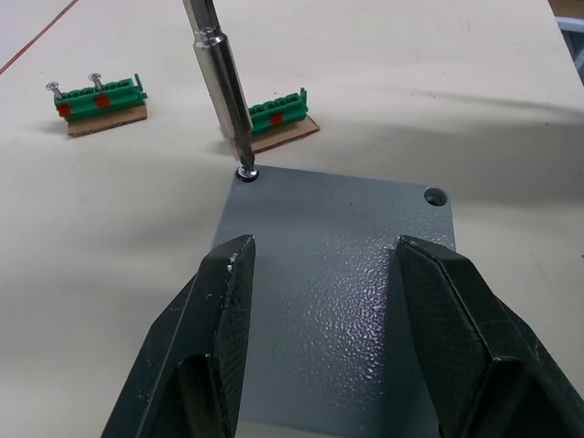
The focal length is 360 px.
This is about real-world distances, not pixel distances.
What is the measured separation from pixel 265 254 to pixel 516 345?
6.0 cm

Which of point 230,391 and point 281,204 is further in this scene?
point 281,204

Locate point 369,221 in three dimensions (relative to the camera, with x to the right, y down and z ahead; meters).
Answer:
(0.022, 0.001, 0.104)

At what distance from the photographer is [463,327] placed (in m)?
0.06

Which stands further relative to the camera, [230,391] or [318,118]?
[318,118]

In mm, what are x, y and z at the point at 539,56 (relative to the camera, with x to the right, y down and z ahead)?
(183, -120, 263)

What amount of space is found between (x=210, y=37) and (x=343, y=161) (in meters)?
0.12

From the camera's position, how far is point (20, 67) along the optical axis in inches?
9.51

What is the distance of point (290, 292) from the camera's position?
0.303 feet

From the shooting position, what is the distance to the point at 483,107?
0.742ft

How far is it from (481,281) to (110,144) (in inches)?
7.90

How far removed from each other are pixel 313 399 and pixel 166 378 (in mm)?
39

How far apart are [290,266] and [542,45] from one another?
29.8cm

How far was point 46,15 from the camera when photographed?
0.28 m

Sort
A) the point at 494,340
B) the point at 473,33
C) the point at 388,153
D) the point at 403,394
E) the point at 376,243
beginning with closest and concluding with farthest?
1. the point at 494,340
2. the point at 403,394
3. the point at 376,243
4. the point at 388,153
5. the point at 473,33

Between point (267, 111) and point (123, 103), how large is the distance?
8.5 cm

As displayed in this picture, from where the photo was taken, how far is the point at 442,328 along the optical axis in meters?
0.07

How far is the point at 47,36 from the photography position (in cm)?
26.6

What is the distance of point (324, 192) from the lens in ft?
0.35

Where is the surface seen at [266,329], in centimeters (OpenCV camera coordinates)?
(-0.6, 2.7, 8.7)

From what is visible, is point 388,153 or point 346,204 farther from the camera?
point 388,153

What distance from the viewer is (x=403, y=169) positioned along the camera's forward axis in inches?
7.68

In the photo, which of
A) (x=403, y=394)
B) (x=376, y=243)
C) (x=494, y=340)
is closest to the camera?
(x=494, y=340)
